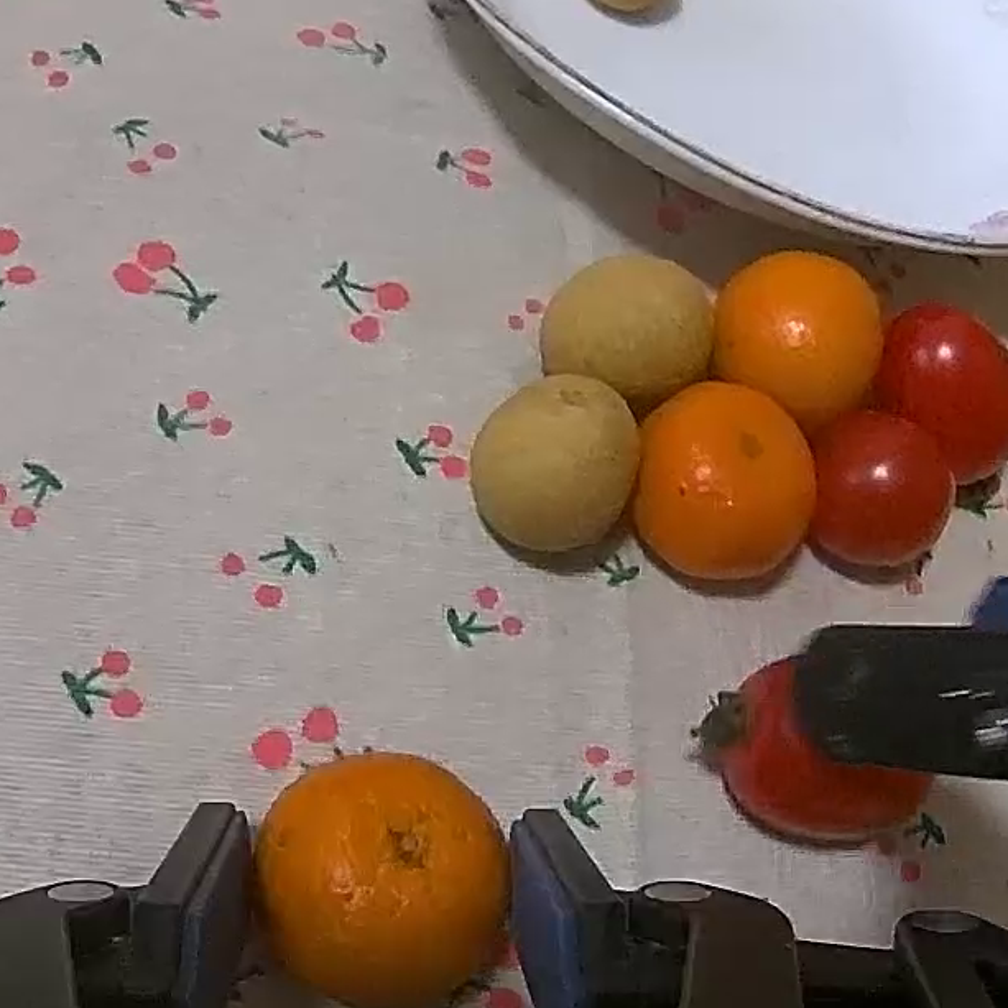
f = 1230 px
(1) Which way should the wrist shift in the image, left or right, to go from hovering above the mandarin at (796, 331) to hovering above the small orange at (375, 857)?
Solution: left
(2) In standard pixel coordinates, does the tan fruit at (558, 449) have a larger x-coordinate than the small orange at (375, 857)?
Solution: yes
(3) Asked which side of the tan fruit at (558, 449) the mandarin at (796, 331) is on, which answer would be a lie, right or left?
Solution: left
